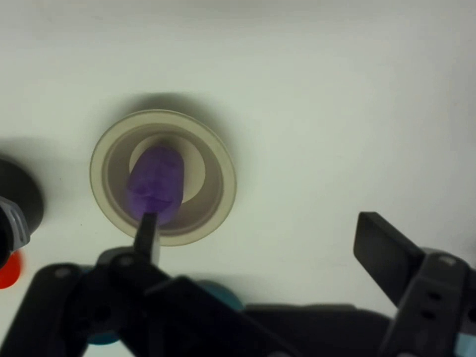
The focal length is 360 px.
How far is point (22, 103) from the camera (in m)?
0.395
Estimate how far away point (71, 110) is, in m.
0.391
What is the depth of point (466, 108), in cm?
34.2
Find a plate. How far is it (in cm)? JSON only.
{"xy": [230, 179], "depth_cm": 37.4}
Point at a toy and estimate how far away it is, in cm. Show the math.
Location: (157, 181)
Opposite edges: (127, 182), (183, 187)
Size in the image = √((183 − 127)² + (187 − 182)²) = 56 px
Actual size ≈ 5.5 cm
Depth = focal length × actual size ÷ size in the image = 360 × 5.5 ÷ 56 = 35.4 cm
